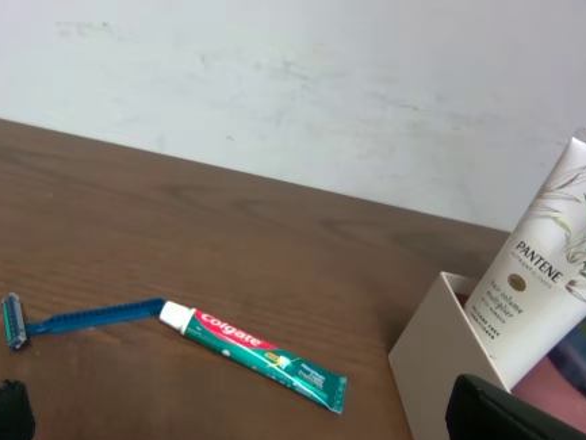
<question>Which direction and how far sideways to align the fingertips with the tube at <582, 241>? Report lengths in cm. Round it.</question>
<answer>19 centimeters right</answer>
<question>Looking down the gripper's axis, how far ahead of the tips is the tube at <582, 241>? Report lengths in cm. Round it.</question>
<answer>14 centimeters</answer>
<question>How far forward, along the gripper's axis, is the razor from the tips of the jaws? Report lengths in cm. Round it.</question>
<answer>20 centimeters</answer>
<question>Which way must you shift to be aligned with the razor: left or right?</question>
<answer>left</answer>
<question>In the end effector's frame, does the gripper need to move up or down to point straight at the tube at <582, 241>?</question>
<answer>down</answer>
